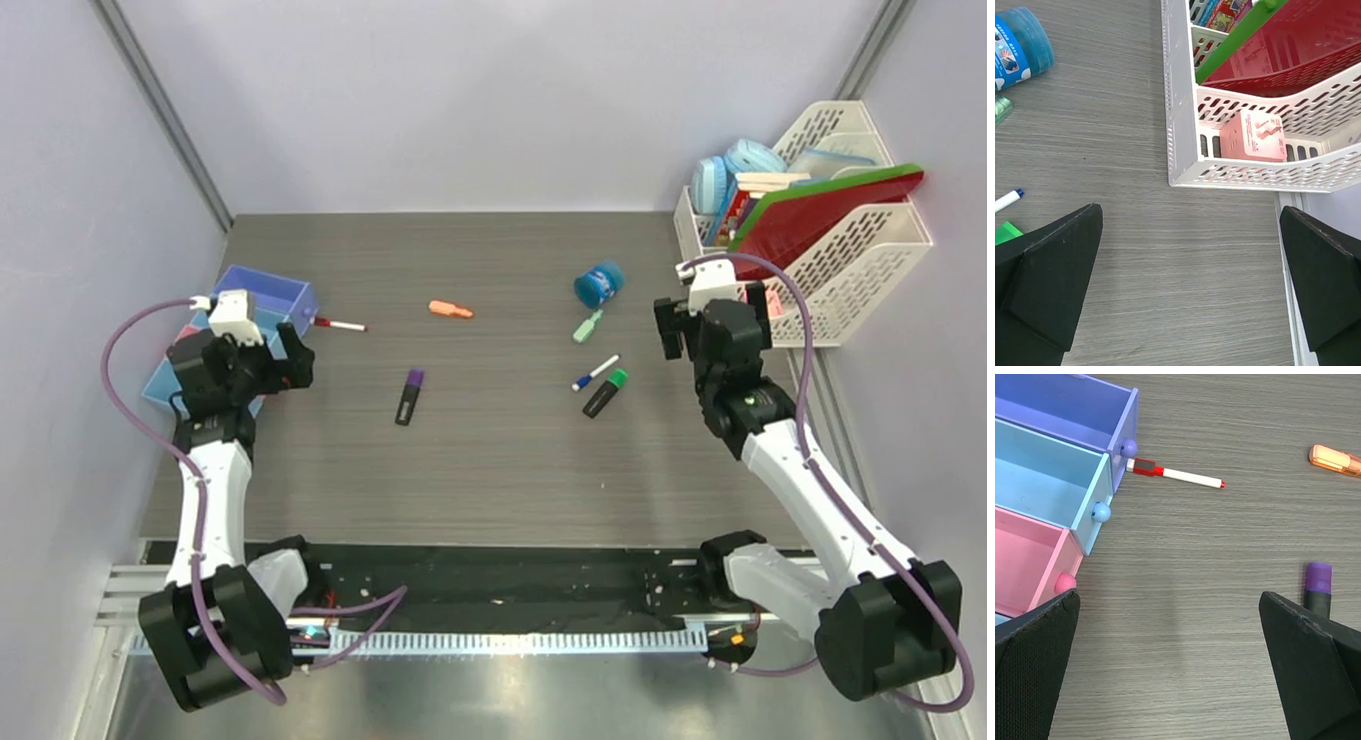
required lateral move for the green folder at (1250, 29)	right
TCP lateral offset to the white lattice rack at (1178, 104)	left 1.6cm
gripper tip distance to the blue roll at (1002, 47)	25.9cm
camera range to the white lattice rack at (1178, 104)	35.5cm
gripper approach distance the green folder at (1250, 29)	16.2cm
